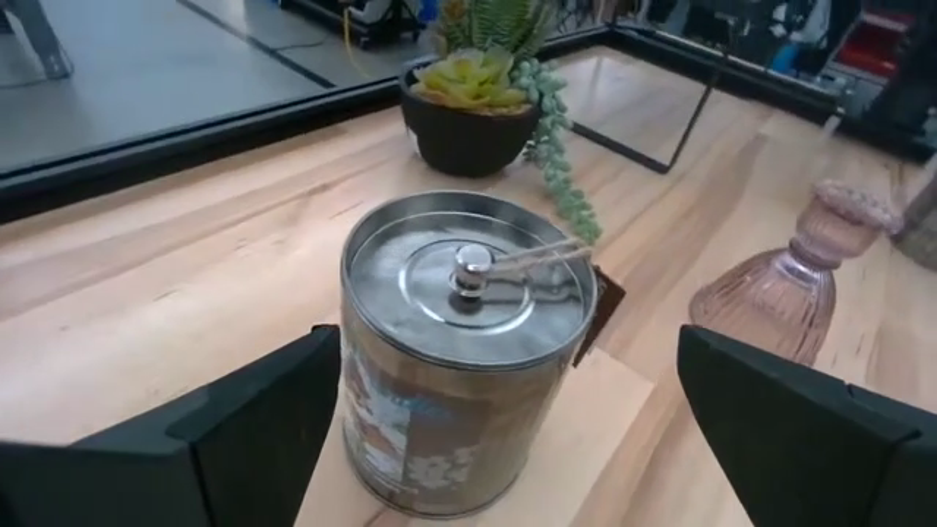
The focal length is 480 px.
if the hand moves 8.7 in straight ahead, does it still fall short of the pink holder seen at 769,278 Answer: No
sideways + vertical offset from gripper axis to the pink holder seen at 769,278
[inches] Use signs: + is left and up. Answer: [-5.6, -1.3]
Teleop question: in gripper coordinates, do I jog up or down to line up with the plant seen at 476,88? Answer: up
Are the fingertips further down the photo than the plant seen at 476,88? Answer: Yes
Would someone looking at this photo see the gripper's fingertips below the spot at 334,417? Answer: No
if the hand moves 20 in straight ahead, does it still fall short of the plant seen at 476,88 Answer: No
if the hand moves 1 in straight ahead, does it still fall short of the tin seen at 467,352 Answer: No
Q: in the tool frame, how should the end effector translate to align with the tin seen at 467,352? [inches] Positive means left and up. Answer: [+0.4, -0.3]
